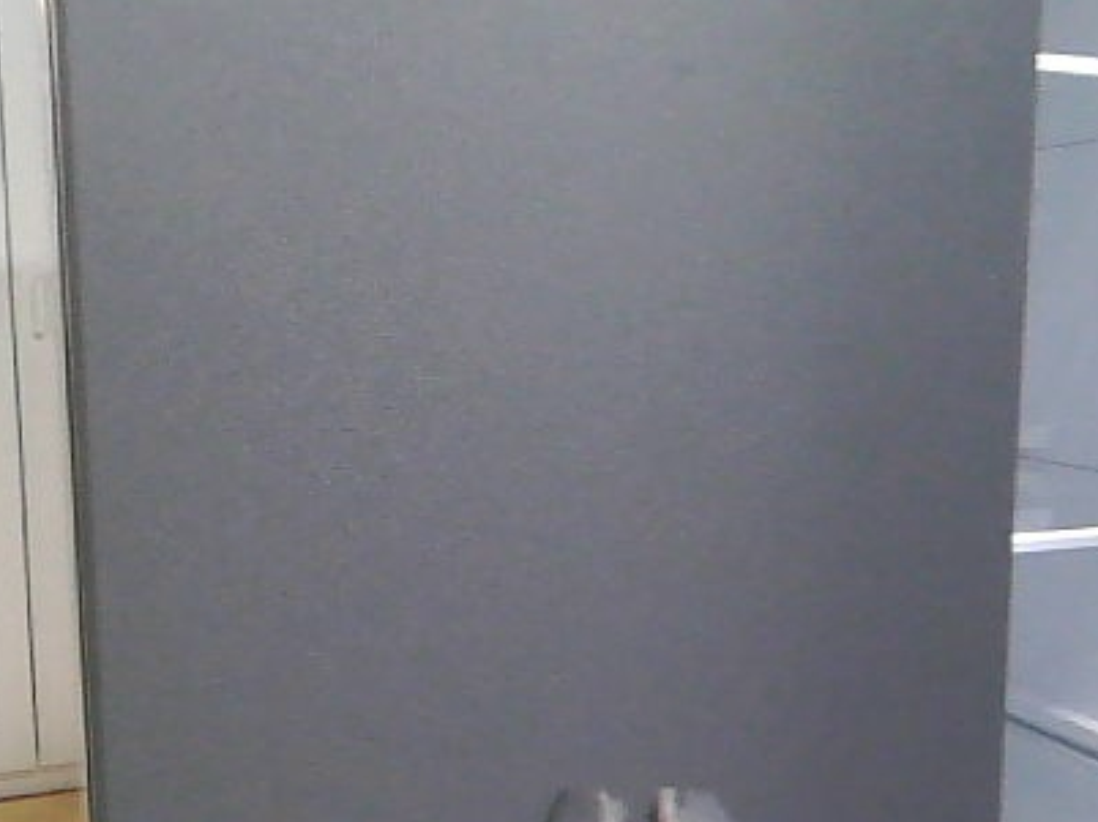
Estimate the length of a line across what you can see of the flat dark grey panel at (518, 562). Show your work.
Actual span ≈ 43.3 cm
Edges: (83, 562), (1009, 562)
Span in the image = 1009 - 83 = 926 px
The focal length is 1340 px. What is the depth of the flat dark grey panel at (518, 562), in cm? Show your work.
Distance from the camera = focal length * actual span / span in the image = 1340 * 43.3 / 926 = 62.7 cm
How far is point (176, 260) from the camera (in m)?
0.502
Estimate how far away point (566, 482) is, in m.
0.580
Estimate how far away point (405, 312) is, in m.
0.542
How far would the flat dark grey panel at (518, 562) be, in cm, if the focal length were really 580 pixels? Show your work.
Distance from the camera = focal length * actual span / span in the image = 580 * 43.3 / 926 = 27.1 cm
